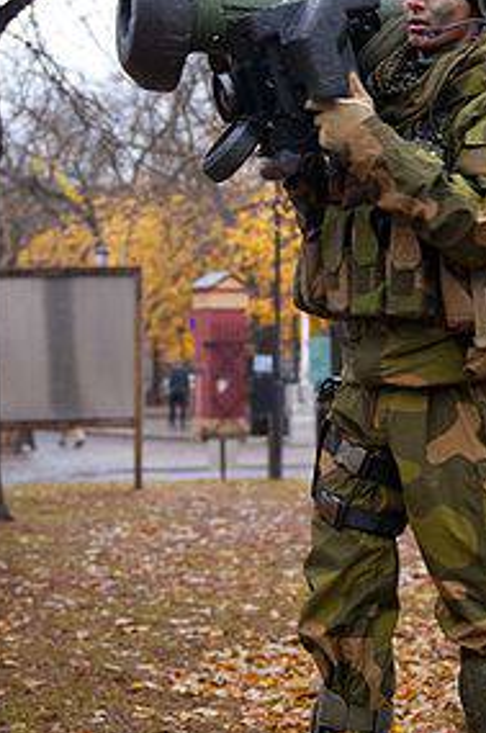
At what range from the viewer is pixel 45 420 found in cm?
1520

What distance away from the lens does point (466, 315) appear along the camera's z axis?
3.59 meters

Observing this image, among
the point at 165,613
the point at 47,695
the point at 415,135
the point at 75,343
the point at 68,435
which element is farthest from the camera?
the point at 68,435

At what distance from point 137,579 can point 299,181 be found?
5.92 m

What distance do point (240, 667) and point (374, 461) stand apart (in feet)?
10.6

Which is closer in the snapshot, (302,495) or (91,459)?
(302,495)

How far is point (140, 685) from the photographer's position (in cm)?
635

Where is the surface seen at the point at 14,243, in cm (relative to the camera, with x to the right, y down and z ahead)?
(-531, -287, 3617)

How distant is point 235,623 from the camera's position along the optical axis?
7901mm

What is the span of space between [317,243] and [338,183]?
22 cm

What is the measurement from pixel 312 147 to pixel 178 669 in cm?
356

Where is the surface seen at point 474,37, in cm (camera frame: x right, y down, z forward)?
(57, -81, 378)

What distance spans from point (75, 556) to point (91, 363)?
5131 mm

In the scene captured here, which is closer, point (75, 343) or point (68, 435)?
point (75, 343)

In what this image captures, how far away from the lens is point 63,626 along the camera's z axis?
775cm

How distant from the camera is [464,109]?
12.1 ft

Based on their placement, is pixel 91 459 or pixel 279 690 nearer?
pixel 279 690

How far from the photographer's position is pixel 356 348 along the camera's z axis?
382 cm

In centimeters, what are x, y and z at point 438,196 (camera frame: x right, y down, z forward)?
(44, -38, 347)

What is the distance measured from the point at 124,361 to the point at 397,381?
11.9 metres

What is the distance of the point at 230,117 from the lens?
3.87m

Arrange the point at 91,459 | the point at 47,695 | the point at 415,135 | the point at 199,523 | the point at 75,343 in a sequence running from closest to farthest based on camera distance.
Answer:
the point at 415,135, the point at 47,695, the point at 199,523, the point at 75,343, the point at 91,459

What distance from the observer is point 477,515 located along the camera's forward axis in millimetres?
3667
